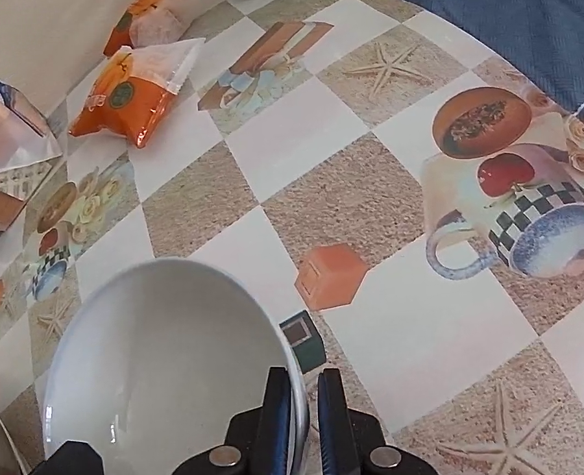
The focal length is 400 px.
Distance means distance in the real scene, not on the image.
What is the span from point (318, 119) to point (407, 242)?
87 millimetres

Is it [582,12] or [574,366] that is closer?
[574,366]

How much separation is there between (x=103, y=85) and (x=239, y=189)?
0.15 meters

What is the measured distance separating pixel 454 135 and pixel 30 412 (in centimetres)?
30.6

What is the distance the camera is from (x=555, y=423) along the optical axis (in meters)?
0.10

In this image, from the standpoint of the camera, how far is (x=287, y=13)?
0.27m

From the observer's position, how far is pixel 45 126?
31.1 cm

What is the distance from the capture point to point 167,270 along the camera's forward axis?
14.1cm

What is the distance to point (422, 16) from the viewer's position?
8.31 inches

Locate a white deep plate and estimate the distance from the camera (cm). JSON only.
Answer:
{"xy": [162, 353], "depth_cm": 14.6}

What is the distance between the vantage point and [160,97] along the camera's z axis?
247mm

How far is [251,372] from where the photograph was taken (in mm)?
129

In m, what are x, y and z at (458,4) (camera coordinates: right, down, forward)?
(0.103, -0.149, 0.205)

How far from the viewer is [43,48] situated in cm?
34.8

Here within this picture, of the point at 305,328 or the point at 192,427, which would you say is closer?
the point at 192,427

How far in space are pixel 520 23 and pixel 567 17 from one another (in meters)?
0.04

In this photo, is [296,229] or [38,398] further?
[38,398]

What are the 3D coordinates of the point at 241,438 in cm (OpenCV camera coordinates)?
(-1.2, 4.6, 8.3)
